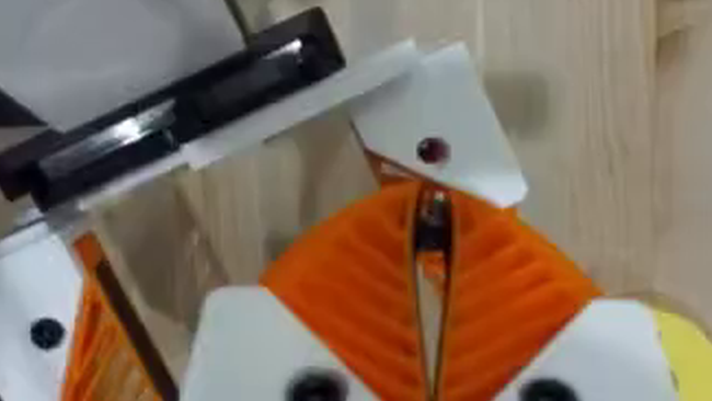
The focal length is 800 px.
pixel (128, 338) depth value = 0.262 m.
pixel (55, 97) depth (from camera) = 0.205 m.
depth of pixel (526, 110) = 0.422 m.
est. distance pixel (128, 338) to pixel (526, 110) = 0.247 m.
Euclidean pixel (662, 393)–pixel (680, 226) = 0.326 m.
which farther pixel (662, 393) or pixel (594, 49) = Pixel (594, 49).
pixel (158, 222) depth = 0.427 m.
